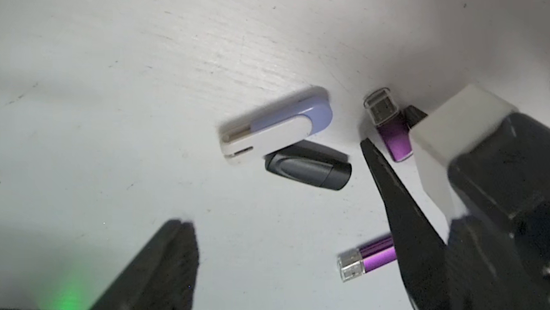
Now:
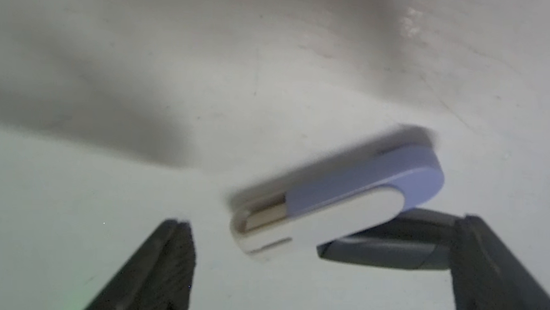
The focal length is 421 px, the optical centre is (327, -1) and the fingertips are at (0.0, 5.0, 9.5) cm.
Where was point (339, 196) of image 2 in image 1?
[278, 121]
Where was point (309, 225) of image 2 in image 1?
[262, 139]
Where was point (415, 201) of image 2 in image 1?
[317, 129]
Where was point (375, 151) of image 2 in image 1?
[297, 100]
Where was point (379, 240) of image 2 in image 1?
[299, 160]
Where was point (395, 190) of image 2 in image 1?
[307, 118]
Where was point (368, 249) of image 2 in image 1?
[294, 167]
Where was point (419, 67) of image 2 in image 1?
[317, 52]
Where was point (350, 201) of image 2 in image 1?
[284, 122]
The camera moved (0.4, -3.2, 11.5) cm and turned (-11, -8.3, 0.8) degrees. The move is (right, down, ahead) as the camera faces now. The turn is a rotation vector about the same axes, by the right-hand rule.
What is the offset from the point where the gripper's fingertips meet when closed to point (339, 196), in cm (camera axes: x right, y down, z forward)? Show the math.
Same point in image 1: (278, 121)
Lens distortion: small
Corrected for the turn = (278, 121) rotated by (11, 8.3, -0.8) degrees = (341, 37)
Disparity in y = 37 − 196 = -159 px
Pixels from centre = 37 − (-1) = 38 px
Depth = (focal length × move down − pixels from centre × move ahead) ÷ disparity = (421 × (-3.2) − 38 × 11.5) ÷ (-159) = (-1347.2 − 437) ÷ (-159) = -1784.2 ÷ (-159) = 11.2 cm
Right of the camera ≈ 0.3 cm
Down from the camera ≈ 4.9 cm
From the fingertips = (right, down, depth) − fingertips = (0.3, 4.9, 11.2) − (0.0, 5.0, 9.5) = (0.3, -0.1, 1.7) cm
Between the fingers? no
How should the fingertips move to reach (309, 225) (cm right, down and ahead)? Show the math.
Same point in image 1: (262, 139)
Lens distortion: small
Corrected for the turn = (262, 139) rotated by (11, 8.3, -0.8) degrees = (326, 53)
Disparity in y = 53 − 225 = -172 px
Pixels from centre = 53 − (-1) = 54 px
Depth = (focal length × move down − pixels from centre × move ahead) ÷ disparity = (421 × (-3.2) − 54 × 11.5) ÷ (-172) = (-1347.2 − 621) ÷ (-172) = -1968.2 ÷ (-172) = 11.4 cm
Right of the camera ≈ -0.5 cm
Down from the camera ≈ 5.7 cm
From the fingertips = (right, down, depth) − fingertips = (-0.5, 5.7, 11.4) − (0.0, 5.0, 9.5) = (-0.5, 0.7, 1.9) cm
Between the fingers? maybe
